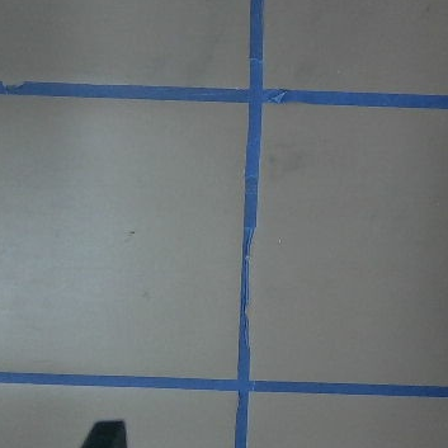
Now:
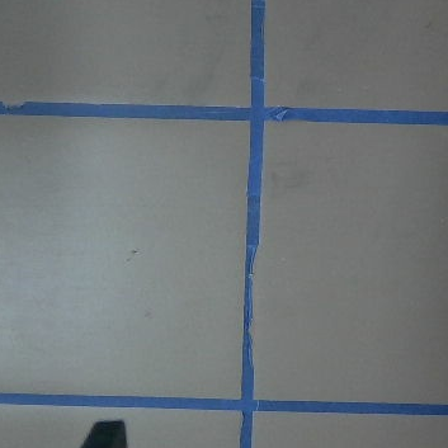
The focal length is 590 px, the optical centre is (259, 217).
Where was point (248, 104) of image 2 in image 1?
[246, 86]
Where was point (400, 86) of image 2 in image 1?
[398, 70]
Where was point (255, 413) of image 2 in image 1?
[251, 393]
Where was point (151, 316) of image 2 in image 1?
[149, 297]
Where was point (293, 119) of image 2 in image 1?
[292, 102]
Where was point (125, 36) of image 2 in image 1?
[124, 16]
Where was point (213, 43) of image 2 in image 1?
[212, 25]
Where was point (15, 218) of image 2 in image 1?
[14, 198]
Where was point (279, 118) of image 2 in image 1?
[278, 100]
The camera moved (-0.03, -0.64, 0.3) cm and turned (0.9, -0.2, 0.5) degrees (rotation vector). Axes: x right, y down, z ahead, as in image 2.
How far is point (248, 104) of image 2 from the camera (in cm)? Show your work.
Match in image 1: (246, 86)
Lens distortion: small
Without the rotation = (246, 86) rotated by (-0.9, 0.2, -0.5) degrees = (247, 96)
Disparity in y = 96 - 104 = -8 px, too small to triangulate
Estimated depth ≈ 44.1 cm
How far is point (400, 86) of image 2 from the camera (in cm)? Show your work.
Match in image 1: (398, 70)
Lens distortion: small
Without the rotation = (398, 70) rotated by (-0.9, 0.2, -0.5) degrees = (398, 78)
Disparity in y = 78 - 86 = -8 px, too small to triangulate
Estimated depth ≈ 43.8 cm
